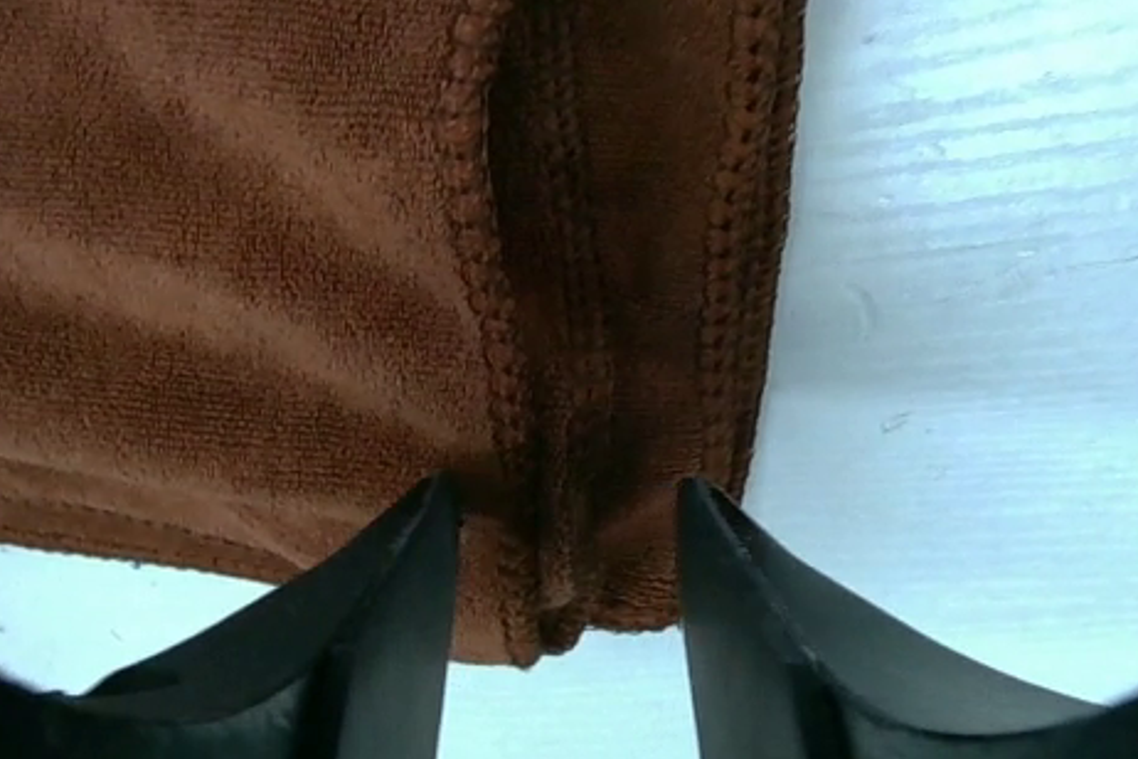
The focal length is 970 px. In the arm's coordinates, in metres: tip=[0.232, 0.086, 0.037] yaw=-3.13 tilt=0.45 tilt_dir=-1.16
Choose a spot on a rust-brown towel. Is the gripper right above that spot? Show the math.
Rust-brown towel: pixel (267, 149)
Where the gripper would land: (570, 487)
Error right in the image ≈ -0.041 m
Error up in the image ≈ 0.052 m
Image right, in the arm's axes = (cos(yaw), sin(yaw)) = (cos(-3.13), sin(-3.13)) = (-1.000, -0.012)
Image up, in the arm's axes = (-sin(yaw), cos(yaw)) = (0.012, -1.000)
Move = error right * image right + error up * image up = -0.041 * (-1.000, -0.012) + 0.052 * (0.012, -1.000) = (0.042, -0.052) m
Target = tip + move = (0.232, 0.086) + (0.042, -0.052) = (0.274, 0.034) m
Distance to move = sqrt(0.042^2 + (-0.052)^2) = 0.067 m
Lined up (within 0.02 m)? 0.067 >= 0.02, so no
